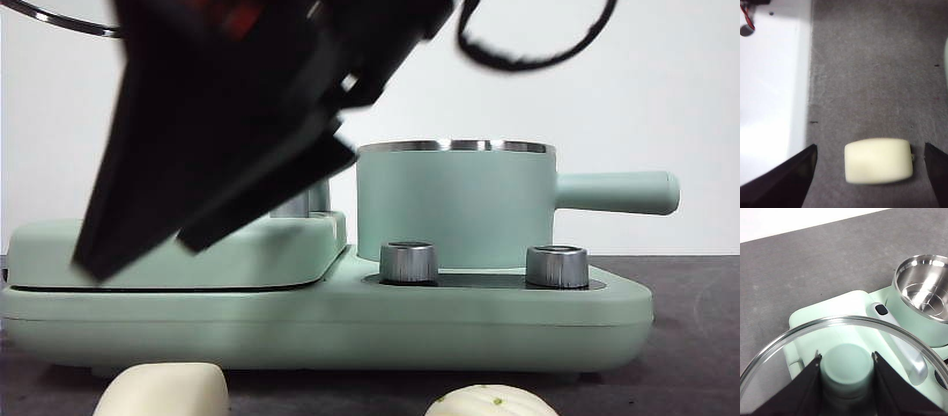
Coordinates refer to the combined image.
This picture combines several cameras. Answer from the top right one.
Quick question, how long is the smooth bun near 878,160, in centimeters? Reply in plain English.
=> In real life, the smooth bun near 878,160 is about 6.1cm long.
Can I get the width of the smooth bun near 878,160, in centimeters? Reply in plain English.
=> The smooth bun near 878,160 is roughly 3.7cm across.
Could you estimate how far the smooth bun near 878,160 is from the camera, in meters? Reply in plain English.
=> In camera coordinates, the smooth bun near 878,160 has a depth of 0.162m.
